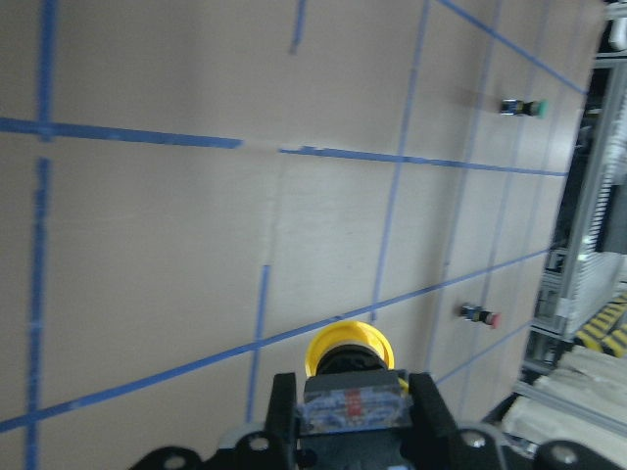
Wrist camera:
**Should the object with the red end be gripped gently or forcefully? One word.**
Gently

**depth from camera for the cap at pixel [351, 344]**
roughly 17.6 cm

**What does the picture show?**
A gripper is at a small object with a yellow ring on a pale surface marked with blue tape, while two more small objects, one with a green end and one with a red end, lie farther off.

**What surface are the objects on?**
A pale surface with blue tape lines

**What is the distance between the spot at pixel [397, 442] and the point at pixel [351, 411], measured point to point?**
roughly 1.5 cm

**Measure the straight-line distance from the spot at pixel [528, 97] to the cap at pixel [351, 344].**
roughly 103.8 cm

